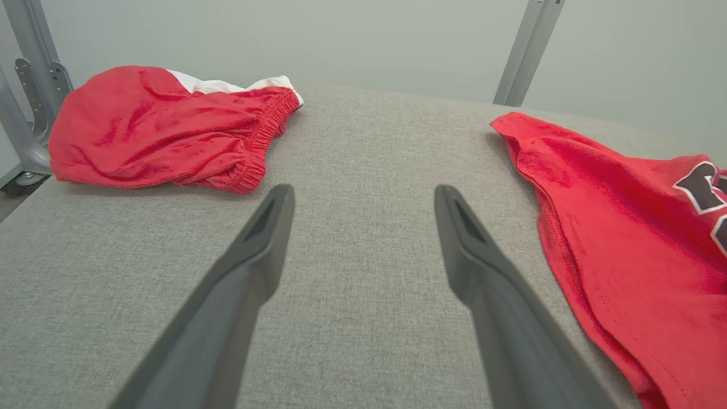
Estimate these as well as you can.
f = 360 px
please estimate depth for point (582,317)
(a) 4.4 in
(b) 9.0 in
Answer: b
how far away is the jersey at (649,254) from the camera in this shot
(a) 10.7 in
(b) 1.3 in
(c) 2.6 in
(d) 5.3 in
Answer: a
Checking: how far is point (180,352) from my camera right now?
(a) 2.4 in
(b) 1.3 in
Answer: a
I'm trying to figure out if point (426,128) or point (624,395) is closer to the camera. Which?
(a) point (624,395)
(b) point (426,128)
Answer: a
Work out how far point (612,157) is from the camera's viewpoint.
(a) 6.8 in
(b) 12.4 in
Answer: b
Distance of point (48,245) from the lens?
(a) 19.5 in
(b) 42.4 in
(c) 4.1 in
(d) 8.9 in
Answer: d
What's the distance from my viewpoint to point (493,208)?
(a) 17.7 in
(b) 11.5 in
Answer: b
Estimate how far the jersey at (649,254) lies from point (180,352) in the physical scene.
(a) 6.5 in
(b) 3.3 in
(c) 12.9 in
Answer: c
